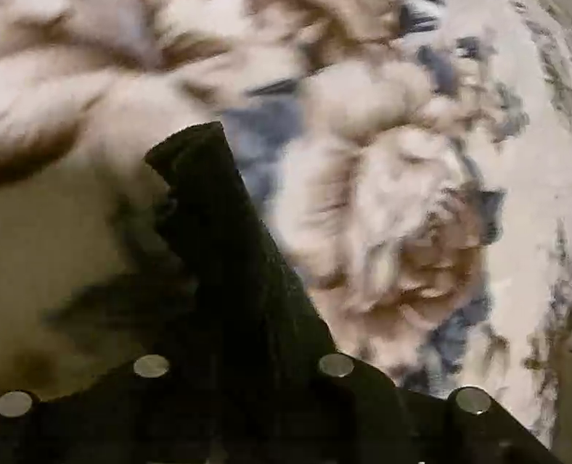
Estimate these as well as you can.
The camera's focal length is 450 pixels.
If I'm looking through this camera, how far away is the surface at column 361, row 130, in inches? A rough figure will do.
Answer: 9 inches
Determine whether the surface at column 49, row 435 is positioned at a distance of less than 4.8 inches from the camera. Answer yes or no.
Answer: yes
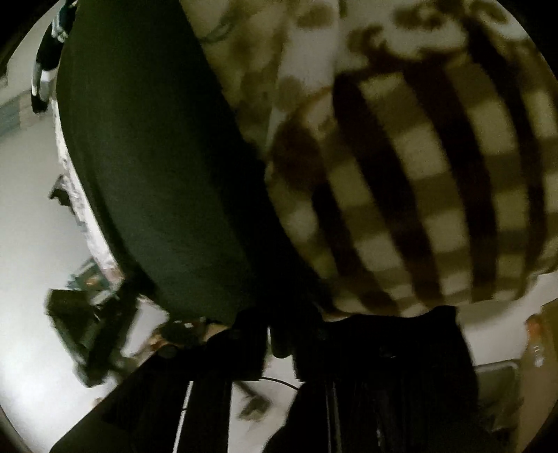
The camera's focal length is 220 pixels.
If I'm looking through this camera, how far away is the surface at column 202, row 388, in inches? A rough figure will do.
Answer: 2 inches
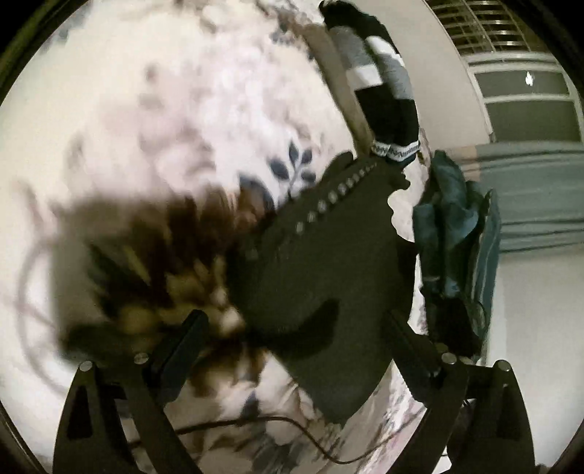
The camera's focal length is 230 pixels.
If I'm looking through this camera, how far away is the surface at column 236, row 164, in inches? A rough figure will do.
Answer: 6 inches
